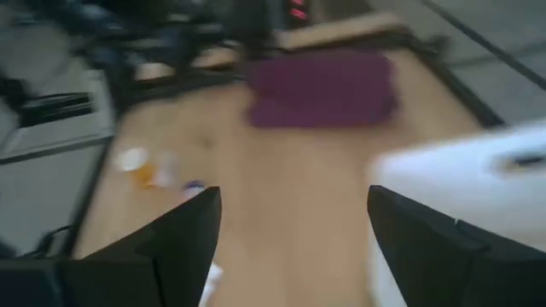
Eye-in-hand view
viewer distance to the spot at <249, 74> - 59.4 centimetres
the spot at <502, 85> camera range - 169.4 centimetres
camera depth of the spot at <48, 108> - 69.2 centimetres
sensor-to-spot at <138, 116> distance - 65.5 centimetres
